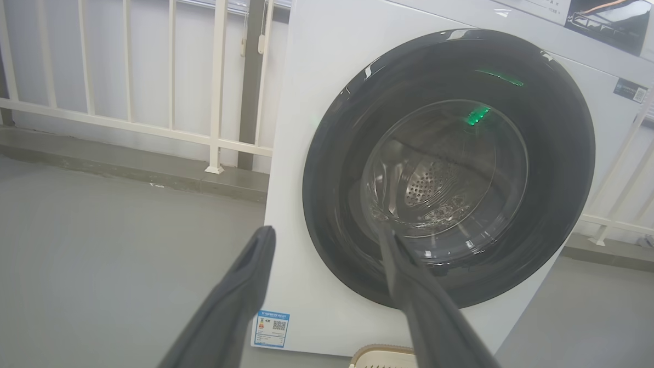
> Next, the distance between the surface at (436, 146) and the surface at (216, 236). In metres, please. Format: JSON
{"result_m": 0.793}
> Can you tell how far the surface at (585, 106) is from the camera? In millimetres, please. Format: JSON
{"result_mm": 373}
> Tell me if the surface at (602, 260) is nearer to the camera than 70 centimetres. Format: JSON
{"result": false}
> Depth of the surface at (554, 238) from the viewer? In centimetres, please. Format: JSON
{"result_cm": 45.2}
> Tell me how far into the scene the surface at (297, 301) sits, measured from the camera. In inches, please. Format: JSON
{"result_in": 21.2}
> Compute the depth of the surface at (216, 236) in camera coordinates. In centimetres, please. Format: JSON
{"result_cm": 95.2}
